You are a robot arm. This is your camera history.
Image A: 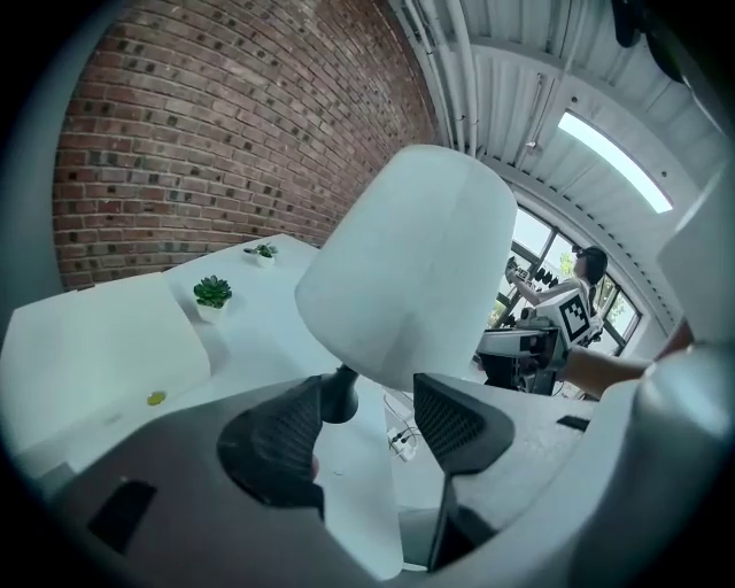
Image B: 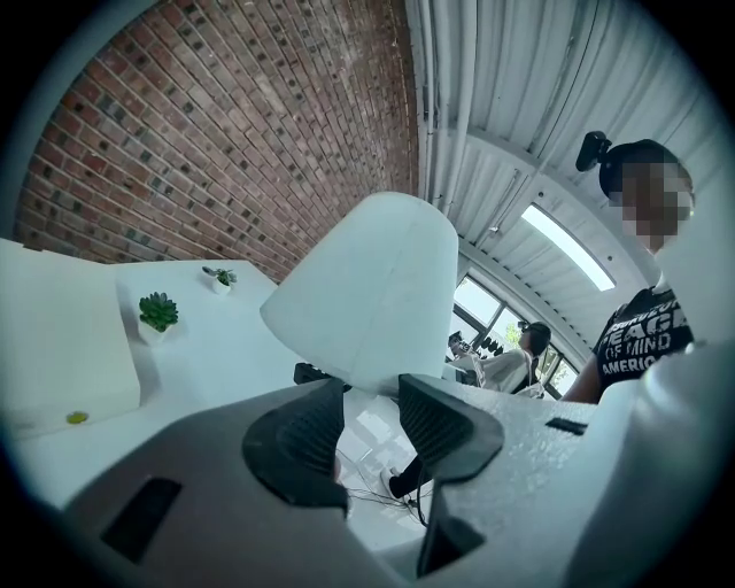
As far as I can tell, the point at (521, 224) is 172.7 centimetres from the camera.
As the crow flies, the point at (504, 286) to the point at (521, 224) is 125.9 centimetres.
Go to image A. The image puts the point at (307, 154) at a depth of 83.7 centimetres.
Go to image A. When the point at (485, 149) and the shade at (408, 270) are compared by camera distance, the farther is the point at (485, 149).
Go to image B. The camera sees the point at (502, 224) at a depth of 174.8 centimetres.
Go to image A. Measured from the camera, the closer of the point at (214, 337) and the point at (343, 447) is the point at (343, 447).
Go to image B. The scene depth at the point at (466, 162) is 161.1 centimetres.
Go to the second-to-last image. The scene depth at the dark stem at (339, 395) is 26.5 centimetres.
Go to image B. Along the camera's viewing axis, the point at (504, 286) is 262.2 centimetres out.
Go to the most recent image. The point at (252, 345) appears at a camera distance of 41.5 centimetres.
